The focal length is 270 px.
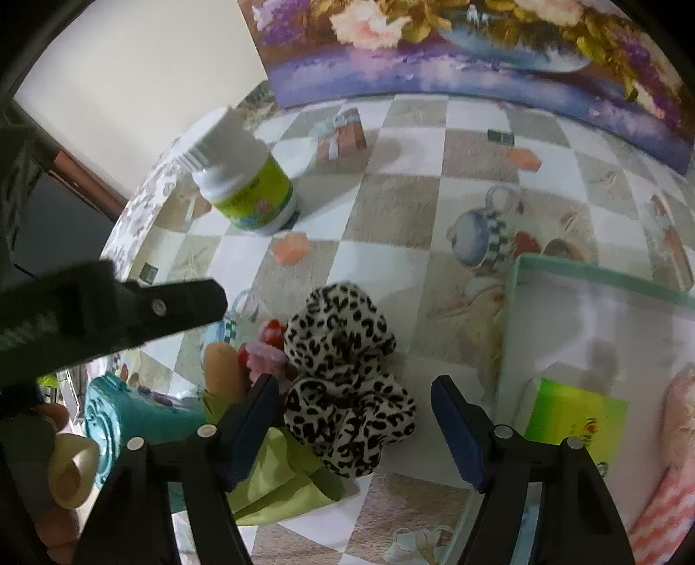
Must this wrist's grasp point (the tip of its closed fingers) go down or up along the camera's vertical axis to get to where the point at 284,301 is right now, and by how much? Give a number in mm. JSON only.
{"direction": "up", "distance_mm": 40}

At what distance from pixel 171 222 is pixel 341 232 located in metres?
0.215

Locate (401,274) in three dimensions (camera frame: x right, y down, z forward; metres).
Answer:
(0.030, -0.019, 0.160)

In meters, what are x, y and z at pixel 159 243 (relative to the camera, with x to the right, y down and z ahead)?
(-0.219, -0.072, 0.239)

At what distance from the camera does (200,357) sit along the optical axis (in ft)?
0.610

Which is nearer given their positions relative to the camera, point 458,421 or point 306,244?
point 458,421

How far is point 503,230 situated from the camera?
14.7 centimetres

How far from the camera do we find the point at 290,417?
11.1 centimetres

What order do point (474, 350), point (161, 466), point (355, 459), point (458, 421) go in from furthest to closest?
1. point (474, 350)
2. point (355, 459)
3. point (458, 421)
4. point (161, 466)

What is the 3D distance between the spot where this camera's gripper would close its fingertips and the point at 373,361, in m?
0.014

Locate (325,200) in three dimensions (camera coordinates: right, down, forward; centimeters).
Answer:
(-2.1, -8.4, 20.0)

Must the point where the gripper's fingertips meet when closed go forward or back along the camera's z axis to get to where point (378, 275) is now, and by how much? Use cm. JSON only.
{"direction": "forward", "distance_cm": 3.5}

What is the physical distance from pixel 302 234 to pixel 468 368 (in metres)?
0.147

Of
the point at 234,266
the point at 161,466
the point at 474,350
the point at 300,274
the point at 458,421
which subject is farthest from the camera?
the point at 234,266

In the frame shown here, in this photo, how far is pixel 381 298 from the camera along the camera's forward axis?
15.9 centimetres

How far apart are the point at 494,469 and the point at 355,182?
8.05 inches

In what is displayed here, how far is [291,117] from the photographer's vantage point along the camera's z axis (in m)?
0.275

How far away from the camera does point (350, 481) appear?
5.02 inches

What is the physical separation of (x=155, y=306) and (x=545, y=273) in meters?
0.172

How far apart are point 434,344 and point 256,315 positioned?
0.121m

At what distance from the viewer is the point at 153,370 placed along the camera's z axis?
19.6 cm

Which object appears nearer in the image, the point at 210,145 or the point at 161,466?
the point at 161,466

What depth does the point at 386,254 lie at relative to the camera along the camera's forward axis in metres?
0.167

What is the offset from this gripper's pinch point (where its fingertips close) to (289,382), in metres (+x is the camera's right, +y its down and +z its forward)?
(-0.033, 0.002, 0.001)

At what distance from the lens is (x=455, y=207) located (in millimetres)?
164

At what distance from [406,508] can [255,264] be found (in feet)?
0.646

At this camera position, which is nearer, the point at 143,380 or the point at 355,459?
the point at 355,459
